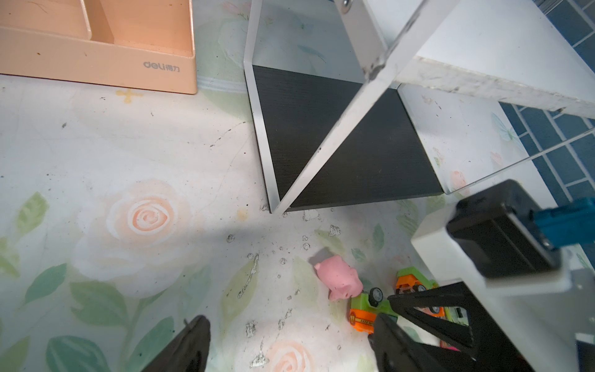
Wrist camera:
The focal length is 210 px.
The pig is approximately 0.034 metres in width.
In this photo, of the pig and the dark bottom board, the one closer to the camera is the pig.
